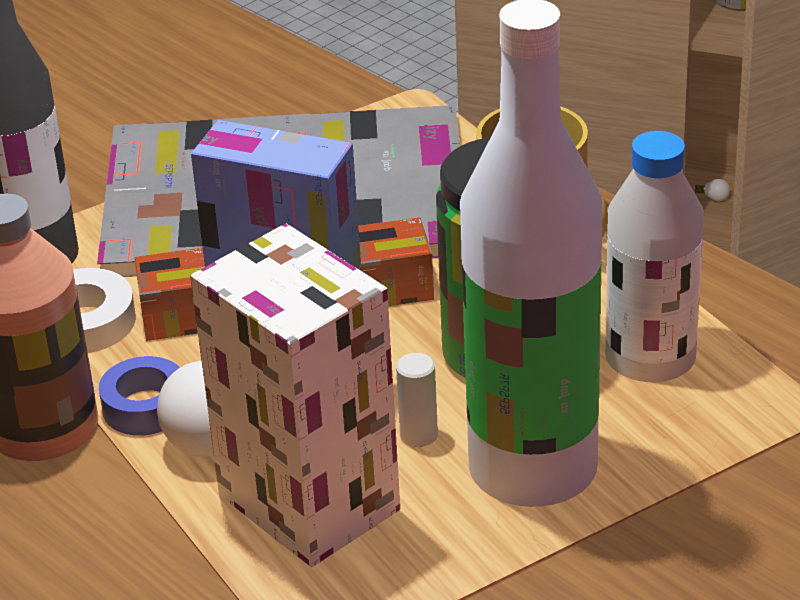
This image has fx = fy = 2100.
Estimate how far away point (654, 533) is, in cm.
118.5
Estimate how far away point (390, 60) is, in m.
3.029
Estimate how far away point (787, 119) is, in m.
2.238
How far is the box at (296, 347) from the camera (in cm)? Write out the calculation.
Actual span ≈ 18.7 cm
Edge pixels: (281, 226), (324, 558)
Apparent span = √((324 - 281)² + (558 - 226)²) = 335 px
Distance = focal length · actual span / apparent span = 2100 · 18.7 / 335 = 117.2 cm
